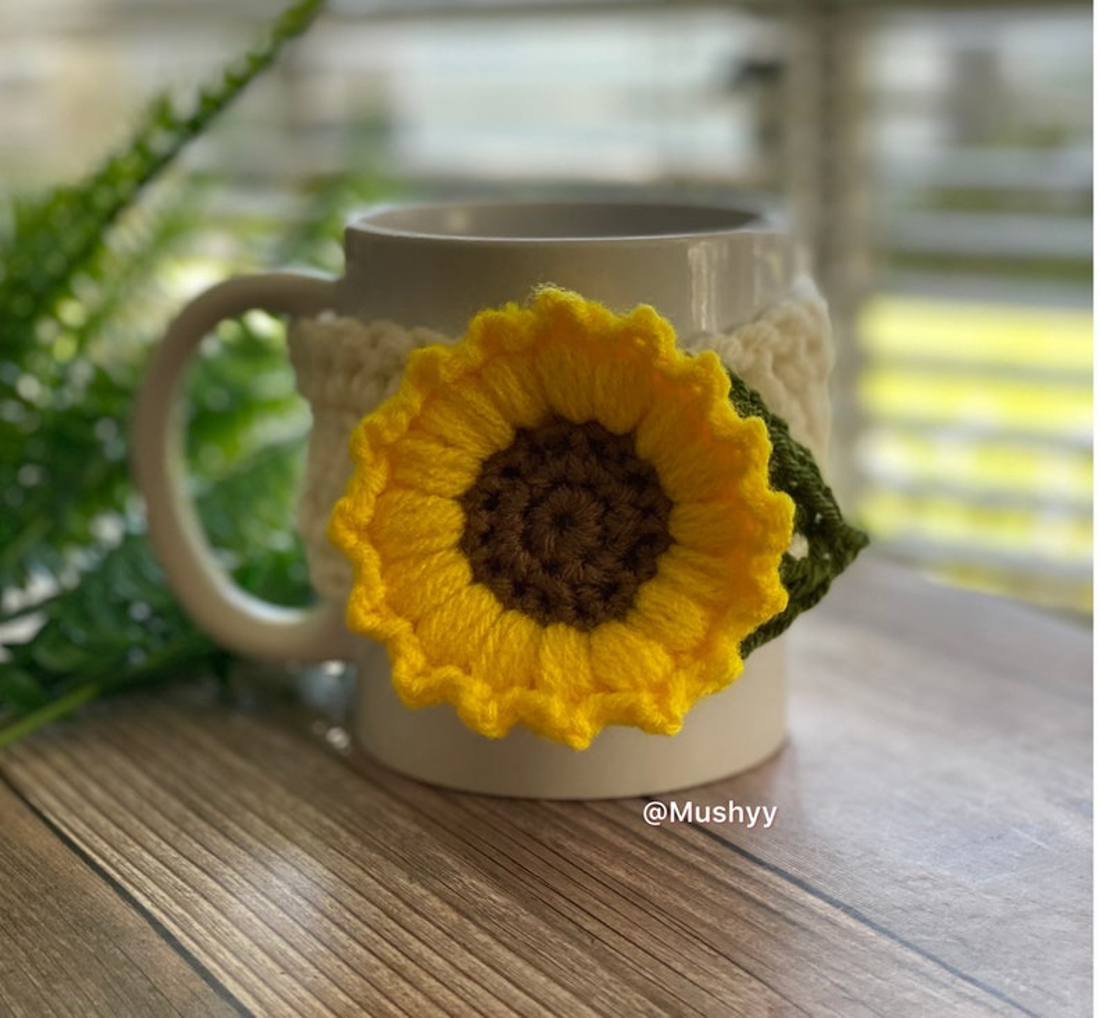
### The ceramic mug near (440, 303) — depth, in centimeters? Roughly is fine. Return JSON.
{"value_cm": 36}

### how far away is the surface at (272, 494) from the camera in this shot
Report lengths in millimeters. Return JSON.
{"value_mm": 481}

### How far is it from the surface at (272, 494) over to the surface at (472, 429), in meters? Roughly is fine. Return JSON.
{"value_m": 0.15}

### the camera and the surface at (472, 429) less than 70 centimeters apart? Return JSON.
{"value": true}

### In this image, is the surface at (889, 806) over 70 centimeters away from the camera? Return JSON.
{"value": false}

